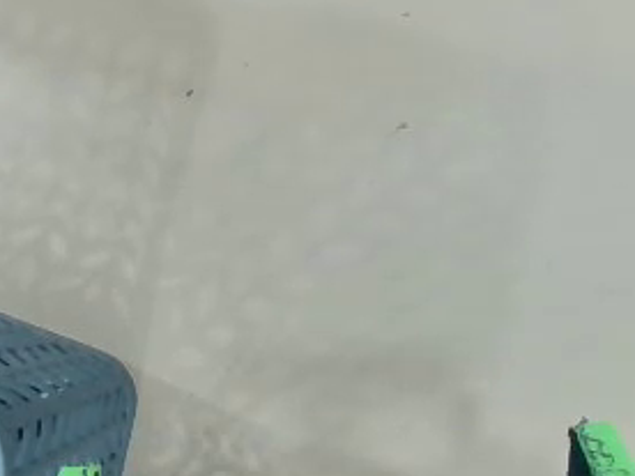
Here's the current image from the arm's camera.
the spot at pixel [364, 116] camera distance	31 cm
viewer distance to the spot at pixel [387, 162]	31 cm
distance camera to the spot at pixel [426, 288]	31 cm
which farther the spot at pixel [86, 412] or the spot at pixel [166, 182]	the spot at pixel [166, 182]
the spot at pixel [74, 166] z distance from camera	32 cm
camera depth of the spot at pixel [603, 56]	30 cm
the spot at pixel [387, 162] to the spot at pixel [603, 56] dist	9 cm
